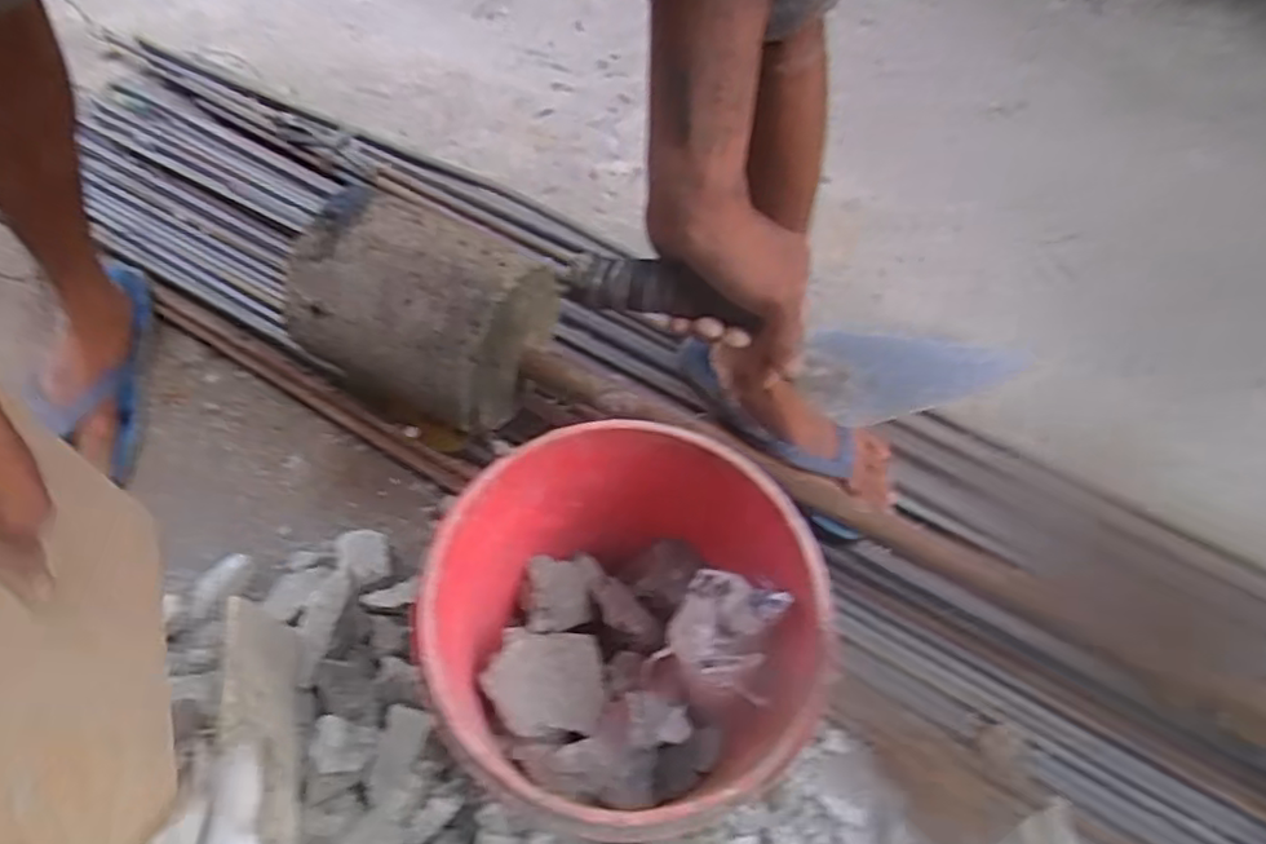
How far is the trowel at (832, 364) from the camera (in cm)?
45.6
